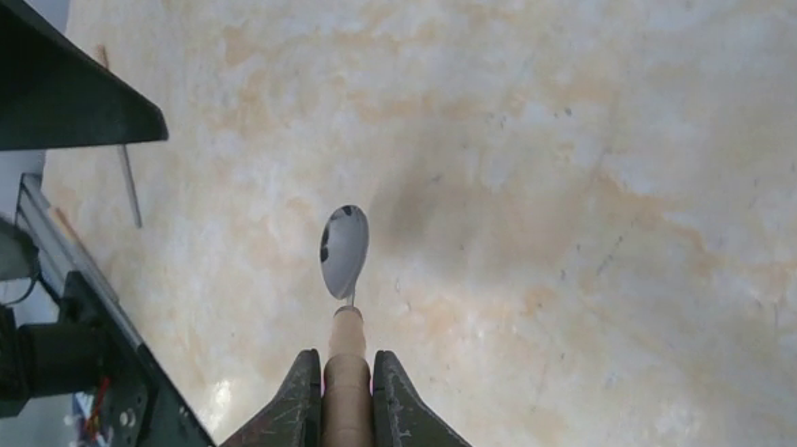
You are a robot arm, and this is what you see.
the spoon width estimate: 0.019 m
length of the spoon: 0.038 m
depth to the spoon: 0.226 m
